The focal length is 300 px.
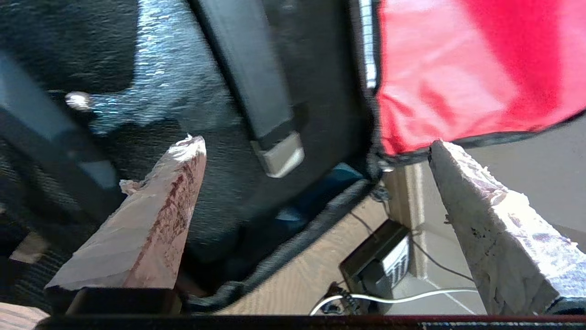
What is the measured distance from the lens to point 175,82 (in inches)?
5.90

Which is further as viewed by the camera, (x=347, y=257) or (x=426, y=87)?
(x=347, y=257)

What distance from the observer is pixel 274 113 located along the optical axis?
0.180 m

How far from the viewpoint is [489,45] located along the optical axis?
213 mm

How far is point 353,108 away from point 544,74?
0.463ft

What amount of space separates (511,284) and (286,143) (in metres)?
0.143

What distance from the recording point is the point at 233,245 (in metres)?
0.213

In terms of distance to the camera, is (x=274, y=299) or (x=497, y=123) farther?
(x=274, y=299)

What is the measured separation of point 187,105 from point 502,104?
9.45 inches

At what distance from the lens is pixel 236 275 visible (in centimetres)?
19.4

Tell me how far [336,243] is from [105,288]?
1.786 feet

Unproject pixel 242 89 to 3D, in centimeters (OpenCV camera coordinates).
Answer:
(-2.8, -4.1, 16.1)

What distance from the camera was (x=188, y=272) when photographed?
0.189m

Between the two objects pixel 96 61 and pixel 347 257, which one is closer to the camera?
pixel 96 61

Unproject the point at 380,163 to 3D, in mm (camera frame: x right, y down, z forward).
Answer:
(75, -2, 257)

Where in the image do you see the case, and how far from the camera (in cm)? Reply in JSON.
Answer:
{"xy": [183, 91], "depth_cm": 15.4}

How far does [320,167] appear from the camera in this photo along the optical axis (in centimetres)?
23.8

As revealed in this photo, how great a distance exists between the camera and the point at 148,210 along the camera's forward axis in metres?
0.079
